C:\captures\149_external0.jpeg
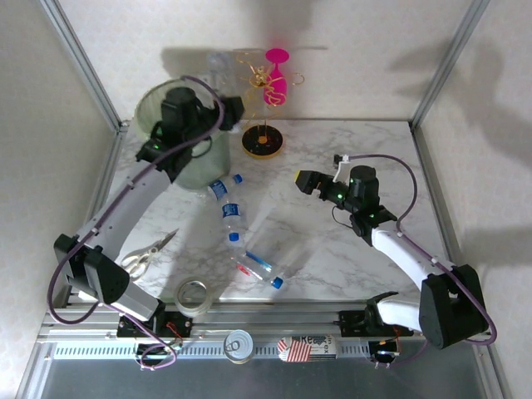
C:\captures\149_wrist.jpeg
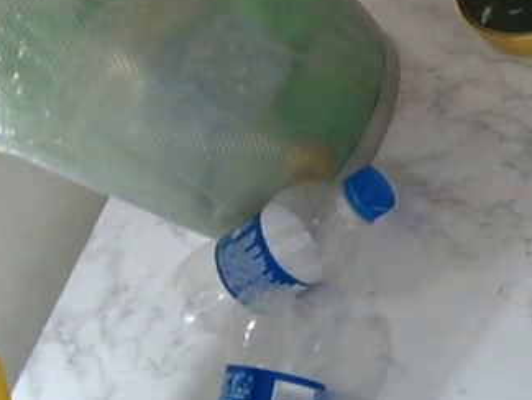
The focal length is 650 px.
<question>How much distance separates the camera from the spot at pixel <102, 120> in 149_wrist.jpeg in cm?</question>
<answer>approximately 36.5 cm</answer>
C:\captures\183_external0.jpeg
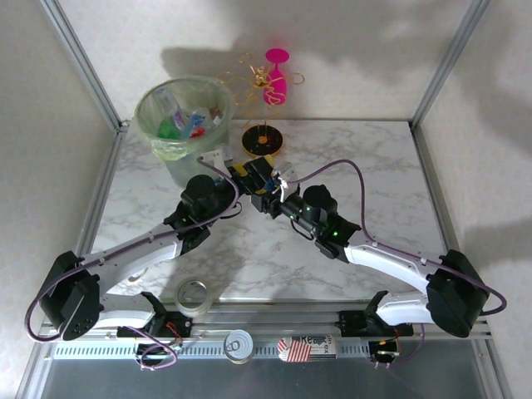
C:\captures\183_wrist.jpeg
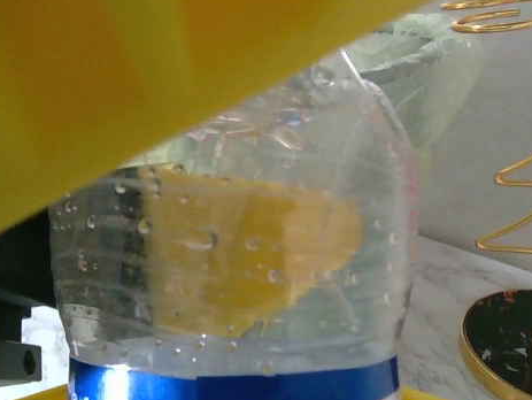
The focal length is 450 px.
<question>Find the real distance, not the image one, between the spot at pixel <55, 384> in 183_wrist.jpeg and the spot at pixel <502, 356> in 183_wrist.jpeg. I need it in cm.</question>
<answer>approximately 42.8 cm</answer>
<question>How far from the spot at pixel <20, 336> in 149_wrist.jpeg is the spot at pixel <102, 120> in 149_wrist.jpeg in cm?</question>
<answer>approximately 49.8 cm</answer>
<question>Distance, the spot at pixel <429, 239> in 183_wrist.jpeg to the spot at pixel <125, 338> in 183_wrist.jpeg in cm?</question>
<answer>approximately 60.9 cm</answer>
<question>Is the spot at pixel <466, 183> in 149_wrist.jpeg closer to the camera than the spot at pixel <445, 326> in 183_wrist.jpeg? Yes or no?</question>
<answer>yes</answer>
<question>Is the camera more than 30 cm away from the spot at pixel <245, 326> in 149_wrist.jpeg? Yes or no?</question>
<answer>yes</answer>
